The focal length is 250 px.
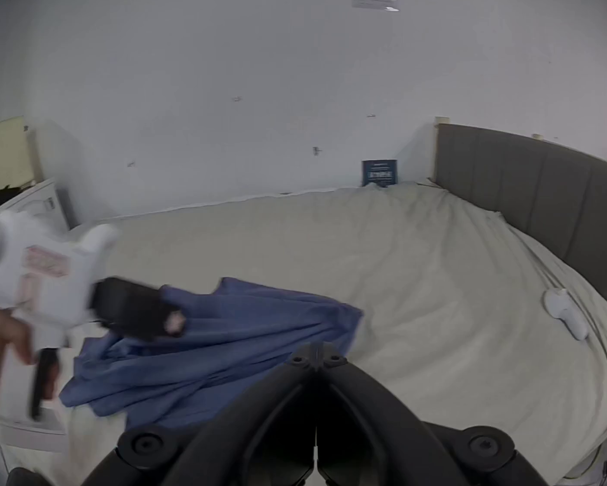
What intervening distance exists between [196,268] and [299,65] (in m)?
0.945

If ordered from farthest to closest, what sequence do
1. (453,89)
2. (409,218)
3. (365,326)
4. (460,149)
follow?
(453,89)
(460,149)
(409,218)
(365,326)

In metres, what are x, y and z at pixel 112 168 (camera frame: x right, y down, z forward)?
(-1.080, -0.410, 1.076)

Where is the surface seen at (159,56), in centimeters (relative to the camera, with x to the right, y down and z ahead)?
(-71.1, -88.9, 82.4)

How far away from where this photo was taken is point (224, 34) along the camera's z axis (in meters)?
0.815

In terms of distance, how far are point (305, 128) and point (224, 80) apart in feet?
1.460

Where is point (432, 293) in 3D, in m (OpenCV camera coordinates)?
(0.254, 0.101, 0.437)

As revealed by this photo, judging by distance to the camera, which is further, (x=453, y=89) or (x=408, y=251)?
(x=453, y=89)

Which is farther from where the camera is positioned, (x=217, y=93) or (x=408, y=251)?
(x=217, y=93)

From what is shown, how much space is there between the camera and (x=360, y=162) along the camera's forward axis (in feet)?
3.725

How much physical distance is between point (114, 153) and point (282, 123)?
3.105ft

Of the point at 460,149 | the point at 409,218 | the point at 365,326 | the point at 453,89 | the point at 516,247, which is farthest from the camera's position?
the point at 453,89

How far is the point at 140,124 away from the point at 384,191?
1.238m

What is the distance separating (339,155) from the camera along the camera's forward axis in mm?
1118

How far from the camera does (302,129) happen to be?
41.54 inches

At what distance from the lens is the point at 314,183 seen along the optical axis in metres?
1.179

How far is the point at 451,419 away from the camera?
0.750 ft

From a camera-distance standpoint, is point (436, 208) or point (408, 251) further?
point (436, 208)

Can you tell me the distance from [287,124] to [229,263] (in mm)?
741

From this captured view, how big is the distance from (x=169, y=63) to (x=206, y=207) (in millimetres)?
746

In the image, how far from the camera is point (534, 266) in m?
0.412

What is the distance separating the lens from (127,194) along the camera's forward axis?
3.786 feet

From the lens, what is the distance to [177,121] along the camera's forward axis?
997mm
